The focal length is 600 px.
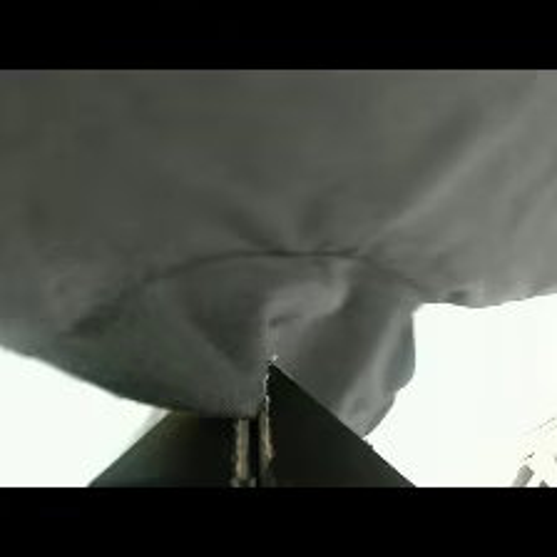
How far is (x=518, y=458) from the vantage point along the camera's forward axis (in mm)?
530

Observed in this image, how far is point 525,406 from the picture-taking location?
1.511ft

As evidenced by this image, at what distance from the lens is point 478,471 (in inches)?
18.83

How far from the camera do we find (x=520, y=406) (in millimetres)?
455

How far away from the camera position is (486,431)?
43.4 centimetres

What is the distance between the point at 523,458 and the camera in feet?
1.76
